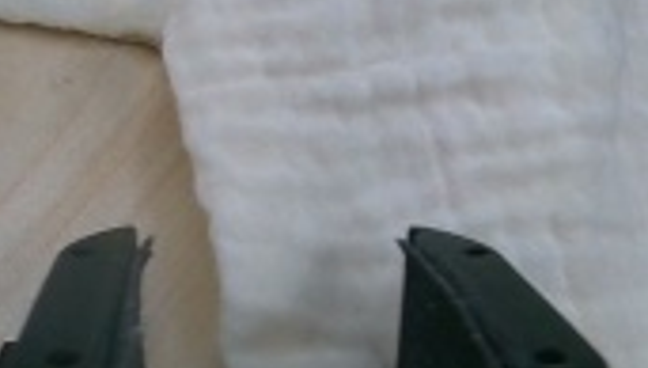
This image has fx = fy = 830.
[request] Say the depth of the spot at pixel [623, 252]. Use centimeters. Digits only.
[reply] 12.6
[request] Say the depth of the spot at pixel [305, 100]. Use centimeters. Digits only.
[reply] 11.3
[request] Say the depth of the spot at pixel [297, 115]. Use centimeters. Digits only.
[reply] 11.0
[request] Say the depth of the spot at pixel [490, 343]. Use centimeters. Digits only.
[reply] 7.3
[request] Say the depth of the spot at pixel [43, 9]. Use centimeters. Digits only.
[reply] 13.7
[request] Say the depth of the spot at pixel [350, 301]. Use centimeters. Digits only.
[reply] 9.8
